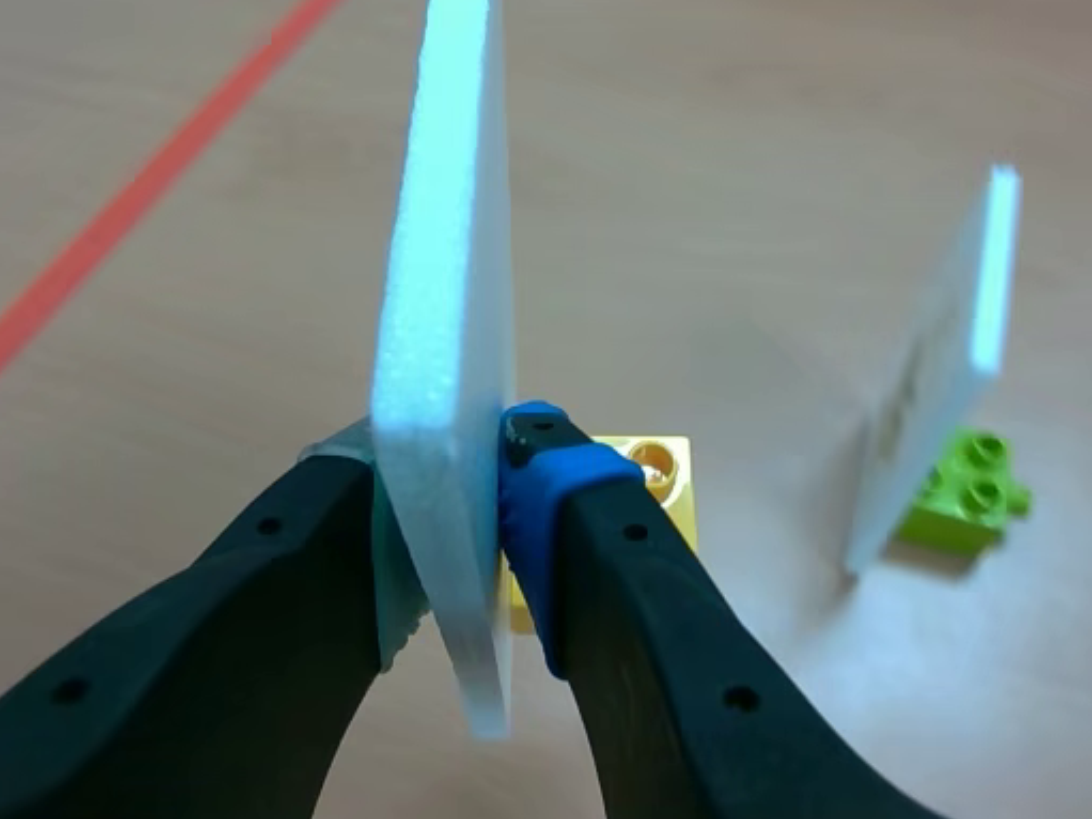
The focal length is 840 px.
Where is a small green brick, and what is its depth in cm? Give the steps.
Pixel: (964, 505)
Endpoints: (942, 550), (1008, 447)
Span in pixels = sqrt((1008 - 942)^2 + (550 - 447)^2) = 122 px
Actual span ≈ 3.5 cm
Distance from the camera = focal length * actual span / span in pixels = 840 * 3.5 / 122 = 24.1 cm
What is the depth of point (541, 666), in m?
0.238
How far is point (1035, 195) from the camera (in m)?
0.342
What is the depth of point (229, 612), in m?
0.078
